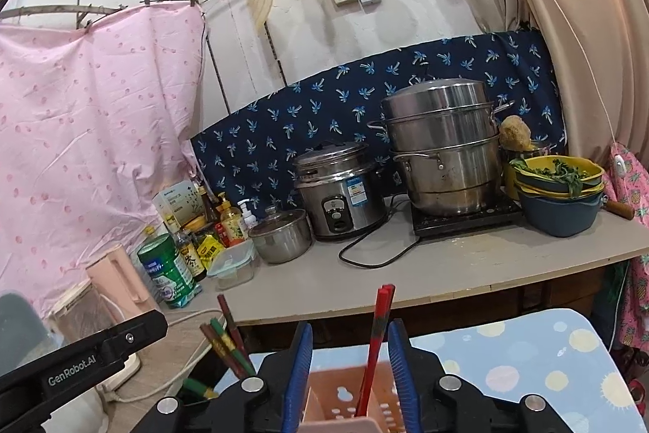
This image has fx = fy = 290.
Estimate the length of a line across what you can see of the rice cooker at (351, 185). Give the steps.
Real span ≈ 22.8 cm
Edges: (304, 204), (377, 175)
Apparent span = √((377 − 304)² + (204 − 175)²) = 79 px
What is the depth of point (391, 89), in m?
0.840
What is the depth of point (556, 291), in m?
0.564
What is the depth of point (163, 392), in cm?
39.7
